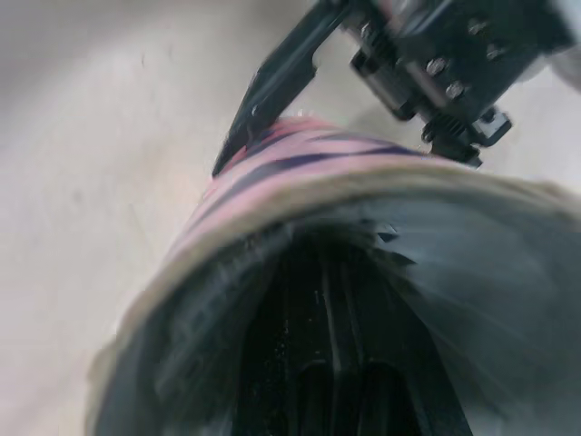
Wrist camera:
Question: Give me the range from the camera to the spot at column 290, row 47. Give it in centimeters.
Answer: Roughly 10.1cm from the viewpoint.

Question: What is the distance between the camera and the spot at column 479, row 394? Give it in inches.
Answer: I'd estimate 2.8in.

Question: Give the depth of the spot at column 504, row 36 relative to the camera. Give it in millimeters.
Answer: Maybe 86mm.

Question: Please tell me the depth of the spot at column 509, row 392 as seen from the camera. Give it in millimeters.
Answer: It's roughly 69mm from the lens.

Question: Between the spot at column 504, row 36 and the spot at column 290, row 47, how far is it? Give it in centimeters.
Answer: I get 5.5cm.

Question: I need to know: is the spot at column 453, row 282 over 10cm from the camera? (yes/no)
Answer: No

